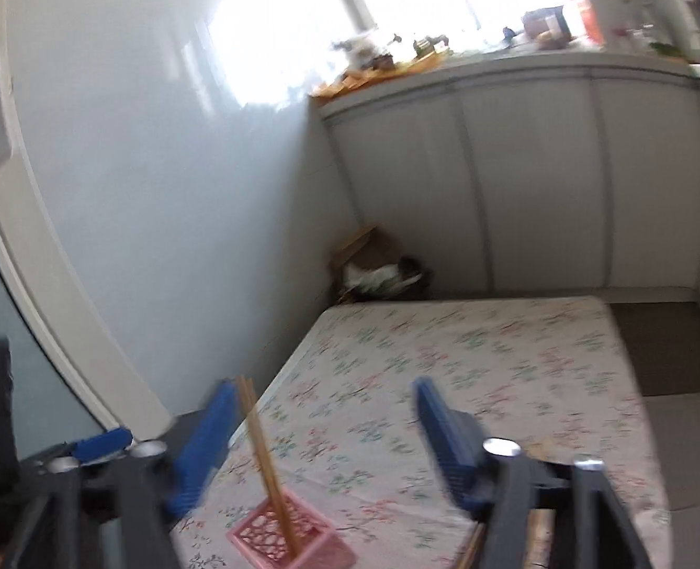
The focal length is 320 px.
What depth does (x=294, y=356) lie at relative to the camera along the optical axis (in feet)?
2.047

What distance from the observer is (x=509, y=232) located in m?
0.863

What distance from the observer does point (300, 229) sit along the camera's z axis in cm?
81.4

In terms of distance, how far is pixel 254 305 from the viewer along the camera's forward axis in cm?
67.0

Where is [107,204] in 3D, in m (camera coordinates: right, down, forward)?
(-0.379, -0.135, 0.393)

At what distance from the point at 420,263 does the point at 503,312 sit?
0.362 m

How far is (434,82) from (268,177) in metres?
0.510

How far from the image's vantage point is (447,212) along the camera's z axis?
924 mm

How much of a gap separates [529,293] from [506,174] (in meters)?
0.391

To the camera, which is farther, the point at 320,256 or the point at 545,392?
the point at 320,256

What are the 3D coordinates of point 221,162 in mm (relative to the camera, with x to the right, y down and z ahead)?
(-262, -258, 600)

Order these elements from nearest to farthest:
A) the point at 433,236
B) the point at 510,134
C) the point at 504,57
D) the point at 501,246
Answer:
the point at 504,57, the point at 510,134, the point at 501,246, the point at 433,236

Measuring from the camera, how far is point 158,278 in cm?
47.9

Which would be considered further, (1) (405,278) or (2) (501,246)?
(2) (501,246)

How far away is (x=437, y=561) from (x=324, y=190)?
2.946 ft

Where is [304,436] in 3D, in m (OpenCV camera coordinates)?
(-0.064, 0.221, 0.431)

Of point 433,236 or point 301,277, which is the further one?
point 433,236

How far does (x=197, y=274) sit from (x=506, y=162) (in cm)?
80.7

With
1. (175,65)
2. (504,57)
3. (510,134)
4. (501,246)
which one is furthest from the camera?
(501,246)

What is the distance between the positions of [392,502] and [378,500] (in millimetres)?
17

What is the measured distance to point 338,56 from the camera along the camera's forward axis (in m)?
1.044

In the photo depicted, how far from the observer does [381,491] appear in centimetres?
32.3

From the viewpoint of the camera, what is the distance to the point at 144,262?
1.495 ft
